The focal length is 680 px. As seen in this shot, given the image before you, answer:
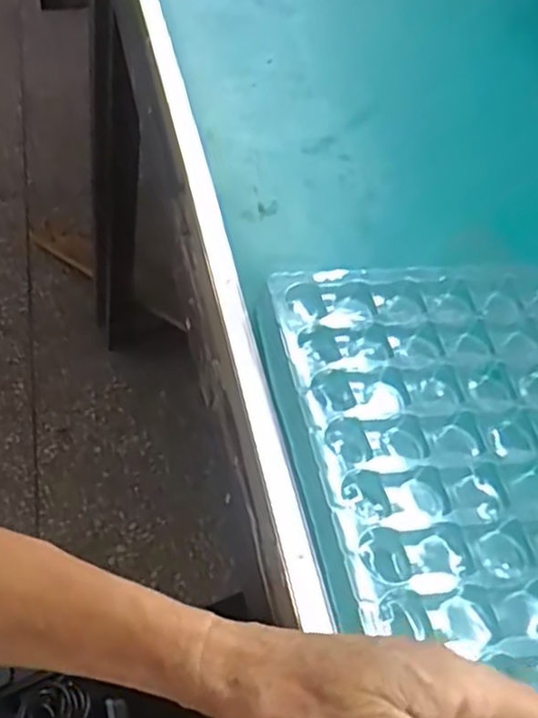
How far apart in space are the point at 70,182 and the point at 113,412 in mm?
701

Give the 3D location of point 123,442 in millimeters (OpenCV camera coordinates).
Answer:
(-263, 152, 1173)

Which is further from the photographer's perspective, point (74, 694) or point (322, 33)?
point (322, 33)

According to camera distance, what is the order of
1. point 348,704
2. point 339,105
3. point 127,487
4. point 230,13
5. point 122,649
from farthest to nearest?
point 127,487, point 230,13, point 339,105, point 122,649, point 348,704

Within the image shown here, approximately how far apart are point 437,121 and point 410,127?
0.030m

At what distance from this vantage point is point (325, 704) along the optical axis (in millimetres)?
229

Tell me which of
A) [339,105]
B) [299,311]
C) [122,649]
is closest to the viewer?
[122,649]

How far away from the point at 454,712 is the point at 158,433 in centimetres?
101.8

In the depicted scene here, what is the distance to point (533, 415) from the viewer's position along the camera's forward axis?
439mm

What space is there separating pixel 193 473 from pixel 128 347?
295 mm

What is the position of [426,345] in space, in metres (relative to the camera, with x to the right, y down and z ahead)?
(0.092, -0.004, 0.459)

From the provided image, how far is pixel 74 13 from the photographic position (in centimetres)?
201.7

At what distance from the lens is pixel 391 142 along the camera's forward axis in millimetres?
601

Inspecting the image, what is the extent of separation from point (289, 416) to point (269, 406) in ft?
0.049

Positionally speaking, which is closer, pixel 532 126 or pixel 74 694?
pixel 74 694

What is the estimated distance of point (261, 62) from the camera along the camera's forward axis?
650mm

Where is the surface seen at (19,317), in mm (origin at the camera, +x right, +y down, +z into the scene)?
(-501, -79, 1301)

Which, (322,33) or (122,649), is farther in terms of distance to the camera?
(322,33)

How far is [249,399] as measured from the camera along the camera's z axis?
41.9 centimetres

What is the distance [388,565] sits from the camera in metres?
0.374

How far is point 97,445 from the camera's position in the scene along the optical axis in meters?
1.153

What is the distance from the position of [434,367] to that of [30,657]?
0.960ft

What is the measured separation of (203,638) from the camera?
0.850 feet
